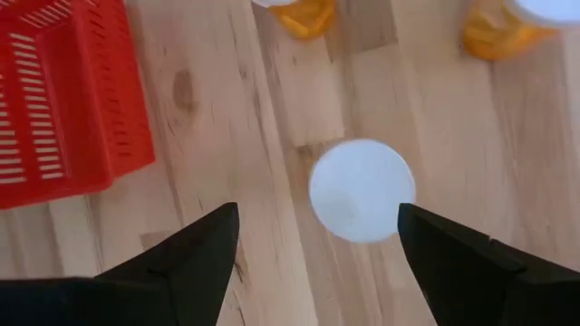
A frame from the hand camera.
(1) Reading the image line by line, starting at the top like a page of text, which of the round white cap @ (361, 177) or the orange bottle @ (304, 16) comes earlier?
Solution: the orange bottle
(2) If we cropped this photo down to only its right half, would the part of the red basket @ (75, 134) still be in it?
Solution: no
